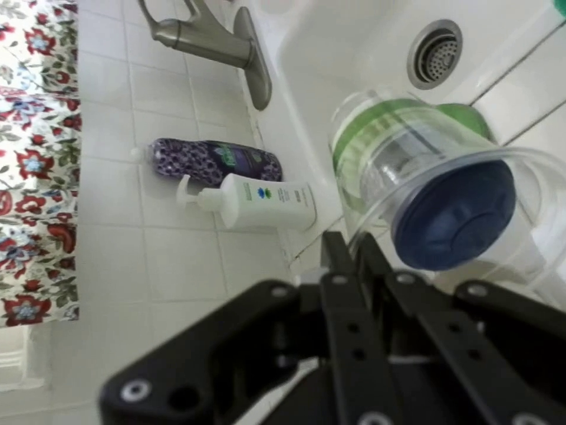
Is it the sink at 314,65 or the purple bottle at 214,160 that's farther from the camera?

That's the sink.

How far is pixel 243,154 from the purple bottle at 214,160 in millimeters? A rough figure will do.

I'd say 67 millimetres.

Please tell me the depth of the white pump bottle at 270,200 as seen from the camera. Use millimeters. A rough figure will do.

Depth: 616 millimetres.

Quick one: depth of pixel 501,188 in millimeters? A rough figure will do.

165 millimetres.

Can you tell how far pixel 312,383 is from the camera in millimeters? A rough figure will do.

It's roughly 90 millimetres from the lens.

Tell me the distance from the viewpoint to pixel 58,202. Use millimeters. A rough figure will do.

That's 465 millimetres.

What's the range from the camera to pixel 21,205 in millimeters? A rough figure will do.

Estimated at 450 millimetres.

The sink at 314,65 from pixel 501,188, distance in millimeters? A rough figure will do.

I get 717 millimetres.

